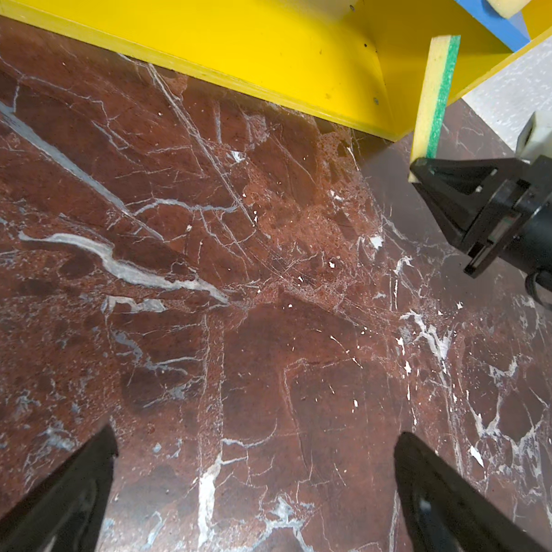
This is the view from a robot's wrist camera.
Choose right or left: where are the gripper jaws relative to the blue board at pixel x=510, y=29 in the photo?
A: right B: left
B
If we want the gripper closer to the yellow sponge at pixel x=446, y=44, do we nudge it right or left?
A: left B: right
B
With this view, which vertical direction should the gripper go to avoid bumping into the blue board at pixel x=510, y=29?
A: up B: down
B
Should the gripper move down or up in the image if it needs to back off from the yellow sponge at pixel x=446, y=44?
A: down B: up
A
